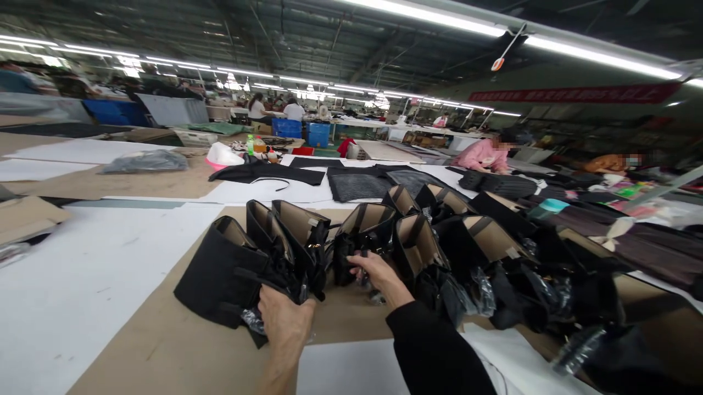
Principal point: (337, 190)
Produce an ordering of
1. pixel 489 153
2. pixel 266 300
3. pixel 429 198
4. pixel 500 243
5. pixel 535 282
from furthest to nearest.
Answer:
pixel 489 153, pixel 429 198, pixel 500 243, pixel 535 282, pixel 266 300

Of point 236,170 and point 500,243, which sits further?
point 236,170

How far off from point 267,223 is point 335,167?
3.151 feet

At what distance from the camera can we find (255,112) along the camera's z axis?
4284mm

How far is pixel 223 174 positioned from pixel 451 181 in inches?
66.08

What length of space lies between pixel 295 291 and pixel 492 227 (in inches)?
24.55

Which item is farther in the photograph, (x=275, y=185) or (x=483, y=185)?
(x=483, y=185)

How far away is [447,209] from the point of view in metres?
0.63

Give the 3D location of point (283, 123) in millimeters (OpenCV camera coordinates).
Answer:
(-1171, -1922, 3684)

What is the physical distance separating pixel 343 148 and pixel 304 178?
165.5 cm

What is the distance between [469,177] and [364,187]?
0.89 meters

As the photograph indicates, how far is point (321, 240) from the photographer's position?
418 mm

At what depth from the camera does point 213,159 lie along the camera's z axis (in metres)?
1.07

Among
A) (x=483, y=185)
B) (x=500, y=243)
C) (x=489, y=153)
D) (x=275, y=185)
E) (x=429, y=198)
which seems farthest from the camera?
(x=489, y=153)

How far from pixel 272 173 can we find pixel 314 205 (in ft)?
1.59

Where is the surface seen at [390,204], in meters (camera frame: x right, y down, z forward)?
(0.185, 0.063, 0.592)

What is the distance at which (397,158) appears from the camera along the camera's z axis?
183.2 centimetres

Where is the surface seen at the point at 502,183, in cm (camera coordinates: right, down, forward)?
(106.4, -6.4, 110.0)

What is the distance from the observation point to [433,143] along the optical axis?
7275 millimetres

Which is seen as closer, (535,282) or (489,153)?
(535,282)

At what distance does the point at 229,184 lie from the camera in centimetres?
93.6

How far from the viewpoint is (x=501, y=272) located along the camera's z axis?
404 millimetres

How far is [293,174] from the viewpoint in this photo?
3.711 ft
